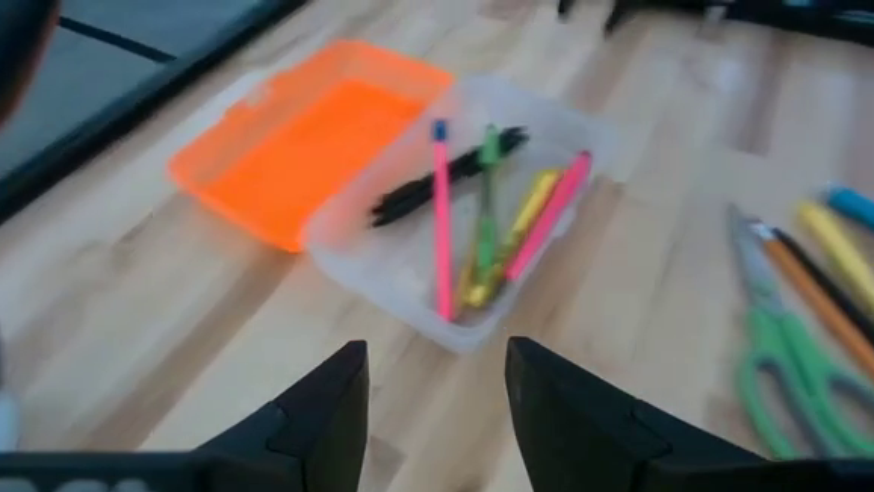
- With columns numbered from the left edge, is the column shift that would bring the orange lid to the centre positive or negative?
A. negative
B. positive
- B
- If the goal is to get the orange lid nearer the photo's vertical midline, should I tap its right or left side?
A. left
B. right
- A
